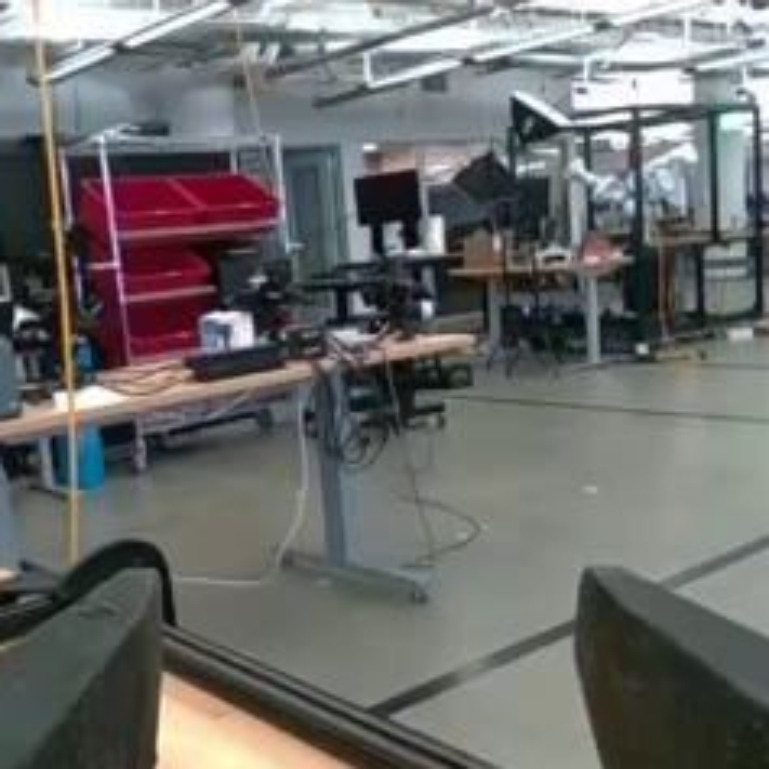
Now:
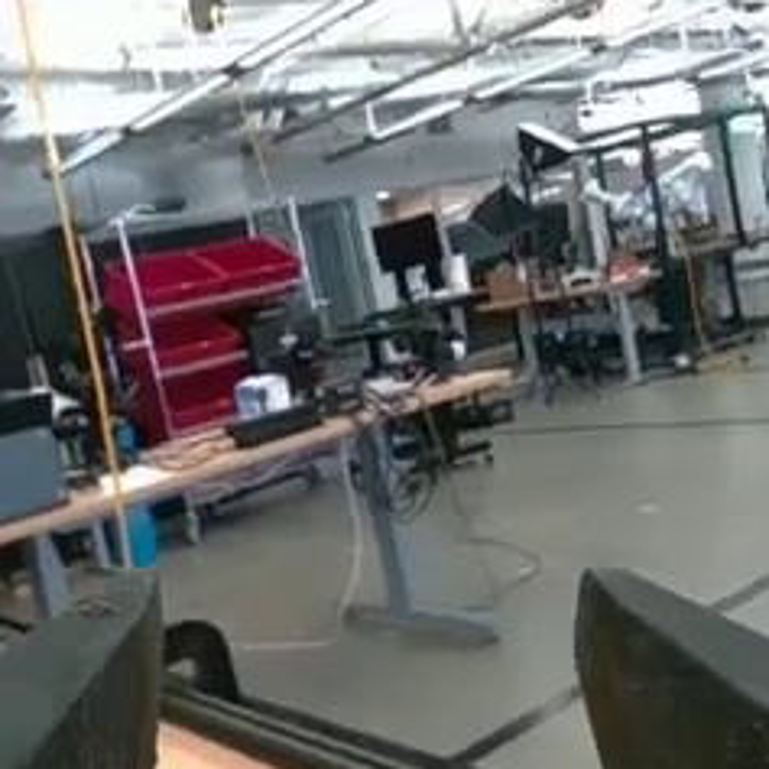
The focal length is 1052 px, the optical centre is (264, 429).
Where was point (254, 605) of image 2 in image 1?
[195, 539]
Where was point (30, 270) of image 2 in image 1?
[5, 177]
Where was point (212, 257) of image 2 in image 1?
[191, 188]
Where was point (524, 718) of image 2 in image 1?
[448, 675]
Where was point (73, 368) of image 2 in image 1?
[38, 281]
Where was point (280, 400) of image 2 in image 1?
[244, 338]
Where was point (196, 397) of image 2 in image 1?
[158, 326]
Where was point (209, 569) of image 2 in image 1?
[153, 498]
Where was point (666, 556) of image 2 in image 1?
[602, 537]
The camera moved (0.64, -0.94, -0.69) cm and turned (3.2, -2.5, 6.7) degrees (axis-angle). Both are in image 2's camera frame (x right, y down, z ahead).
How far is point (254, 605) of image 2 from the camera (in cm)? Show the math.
Same point in image 1: (195, 539)
Lens distortion: small
Without the rotation = (195, 539) rotated by (-3.2, 2.5, -6.7) degrees = (257, 603)
Disparity in x = 257 - 254 = 3 px, too small to triangulate
Estimated depth: about 397.8 cm
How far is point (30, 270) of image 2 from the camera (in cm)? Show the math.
Same point in image 1: (5, 177)
Lens distortion: small
Without the rotation = (5, 177) rotated by (-3.2, 2.5, -6.7) degrees = (32, 269)
Disparity in x = 32 - 30 = 2 px, too small to triangulate
Estimated depth: about 509.8 cm
